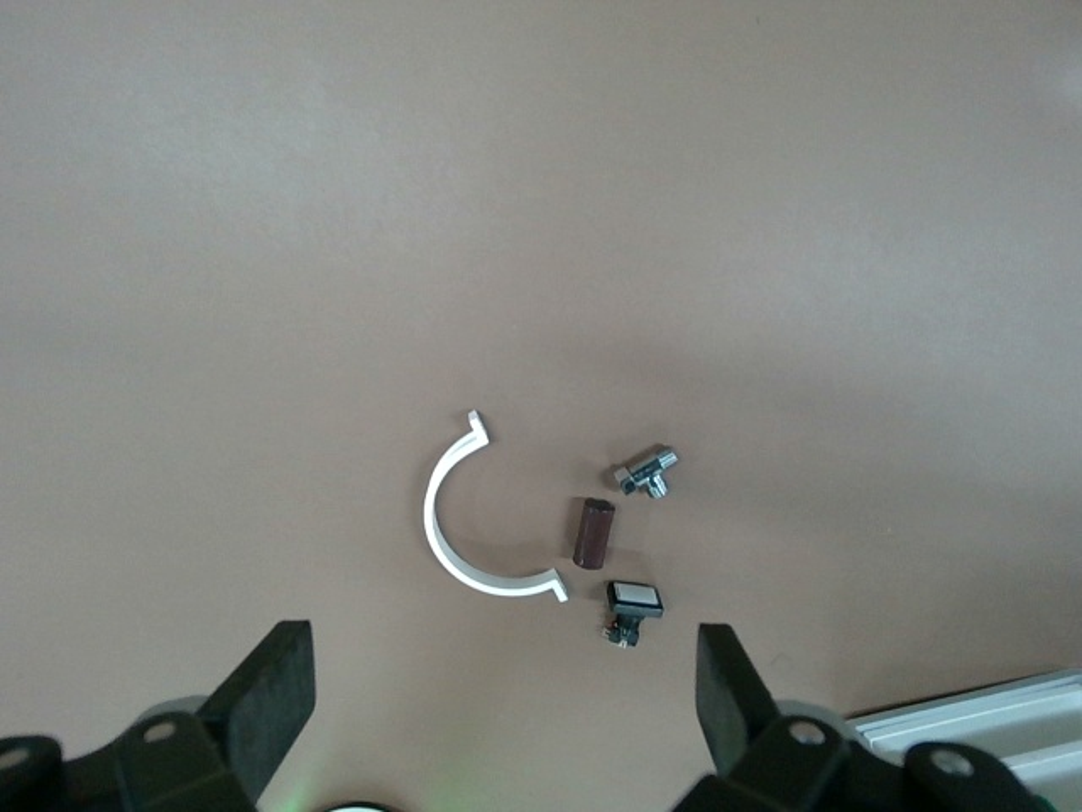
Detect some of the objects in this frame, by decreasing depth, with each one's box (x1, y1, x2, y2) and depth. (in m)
- white plastic tray: [850, 670, 1082, 812], 0.705 m
- black electronic component: [604, 582, 664, 648], 0.619 m
- dark brown cylinder: [573, 499, 615, 570], 0.600 m
- white curved plastic part: [423, 411, 568, 602], 0.579 m

